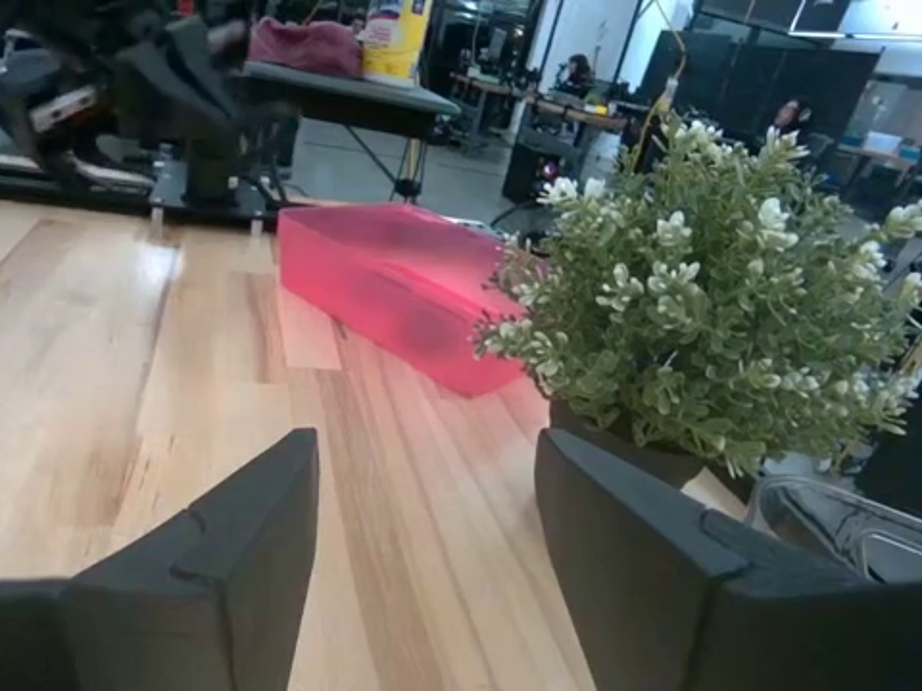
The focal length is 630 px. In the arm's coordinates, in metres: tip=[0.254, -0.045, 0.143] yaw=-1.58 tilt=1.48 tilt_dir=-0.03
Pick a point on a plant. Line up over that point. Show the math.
Plant: at (715, 327)
Going straight down, the gripper lands: below the picture
Error right in the picture ≈ 0.121 m
Error up in the picture ≈ 0.122 m
Picture right, in the arm's axes = (cos(yaw), sin(yaw)) = (cos(-1.58), sin(-1.58)) = (-0.009, -1.000)
Picture up, in the arm's axes = (-sin(yaw), cos(yaw)) = (1.000, -0.009)
Move = error right * picture right + error up * picture up = 0.121 * (-0.009, -1.000) + 0.122 * (1.000, -0.009) = (0.121, -0.122) m
Target = tip + move = (0.254, -0.045) + (0.121, -0.122) = (0.375, -0.167) m
Length of the move = sqrt(0.121^2 + (-0.122)^2) = 0.172 m
Lined up to begin with (within 0.02 m)? 0.172 >= 0.02, so no
